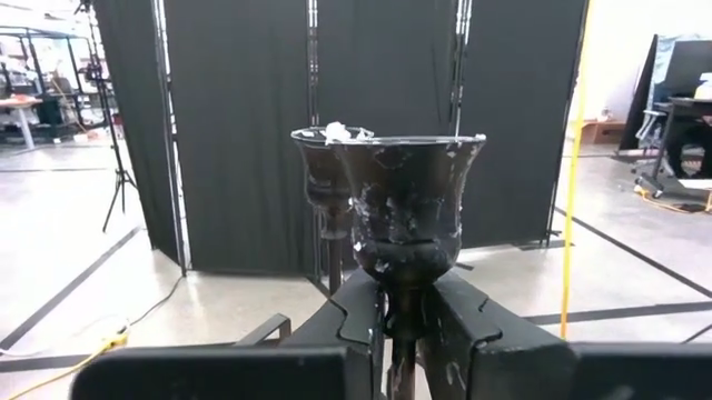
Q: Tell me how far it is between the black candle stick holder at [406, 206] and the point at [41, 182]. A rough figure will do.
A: 586 centimetres
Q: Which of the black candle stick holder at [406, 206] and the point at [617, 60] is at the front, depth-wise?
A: The black candle stick holder at [406, 206]
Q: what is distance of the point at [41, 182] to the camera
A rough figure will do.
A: 441 centimetres
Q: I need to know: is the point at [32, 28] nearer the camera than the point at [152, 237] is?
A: Nope
